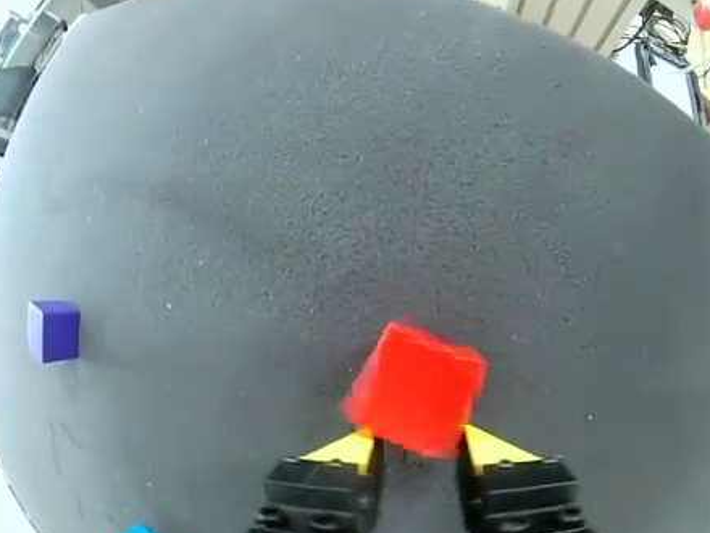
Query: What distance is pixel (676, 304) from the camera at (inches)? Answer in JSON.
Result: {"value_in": 3.6}
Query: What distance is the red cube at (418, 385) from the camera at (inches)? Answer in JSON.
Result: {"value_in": 3.3}
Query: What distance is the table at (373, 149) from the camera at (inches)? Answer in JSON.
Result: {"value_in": 4.9}
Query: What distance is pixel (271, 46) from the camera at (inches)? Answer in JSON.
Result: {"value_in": 5.7}
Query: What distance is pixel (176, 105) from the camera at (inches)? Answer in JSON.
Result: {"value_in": 6.1}
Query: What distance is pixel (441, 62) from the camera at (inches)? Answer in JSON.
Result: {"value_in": 4.9}
